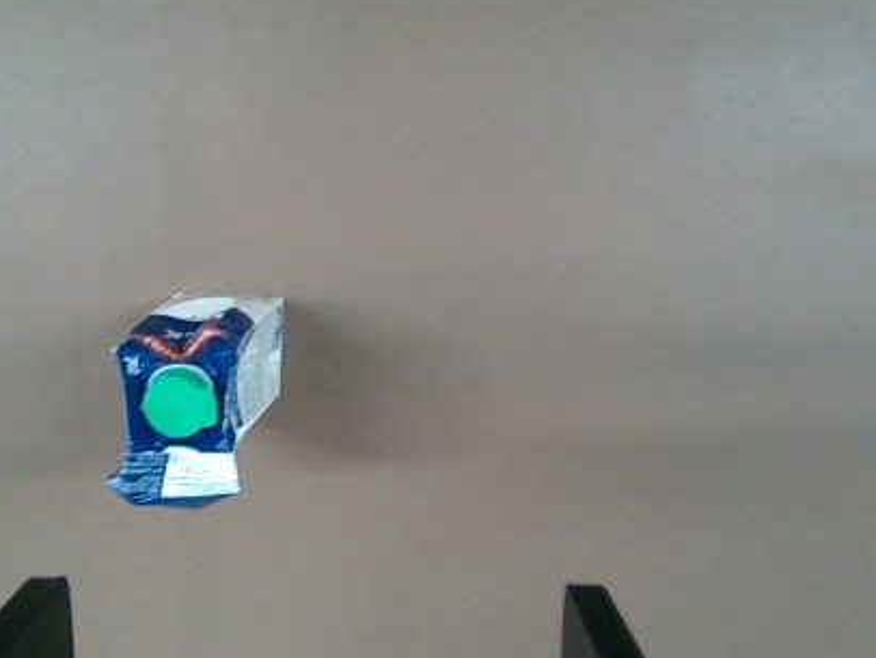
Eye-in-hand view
In order to align with the milk, should the arm translate left or right? Answer in a sentence. -> To reach the milk, the hand has to go left.
Looking down the gripper's axis, how far ahead of the tips is the milk? Answer in a sentence. -> The forward offset of the milk from the gripper's fingertips along the tool axis is 22.2cm.
